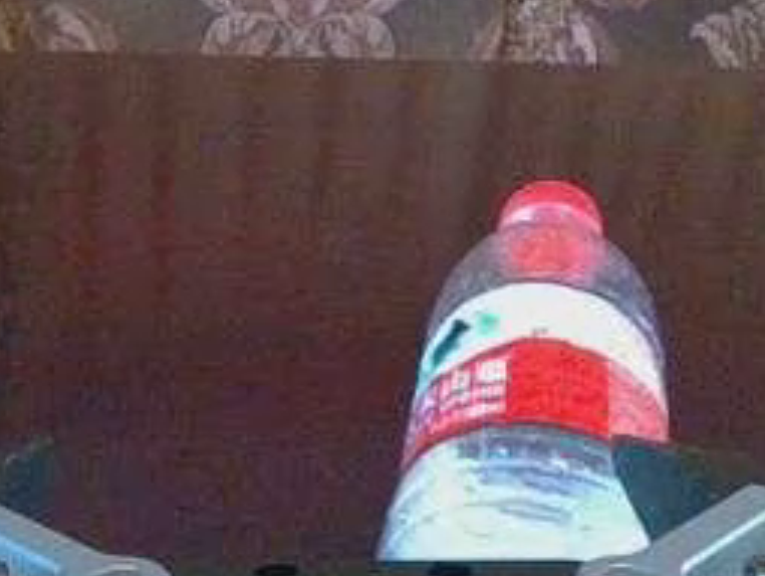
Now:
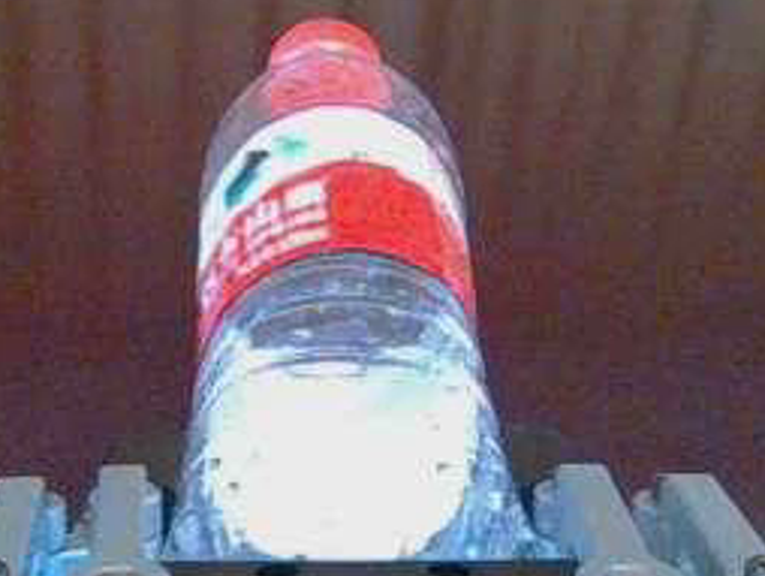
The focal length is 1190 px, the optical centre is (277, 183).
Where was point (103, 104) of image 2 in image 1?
[299, 212]
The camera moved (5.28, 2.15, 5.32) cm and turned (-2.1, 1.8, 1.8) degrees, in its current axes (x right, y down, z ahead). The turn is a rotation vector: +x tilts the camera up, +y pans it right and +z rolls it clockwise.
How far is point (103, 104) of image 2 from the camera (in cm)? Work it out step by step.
Same point in image 1: (299, 212)
Lens distortion: small
Corrected for the turn = (299, 212) rotated by (2.1, -1.8, -1.8) degrees = (262, 168)
Shift in x = 262 - 103 = 159 px
Pixels from centre = 262 - 277 = -15 px
Depth = (focal length * move right - pixels from centre * move ahead) / shift = (1190 * 5.28 - (-15) * 5.32) / 159 = (6283.2 - (-79.8)) / 159 = 6363 / 159 = 40.0 cm
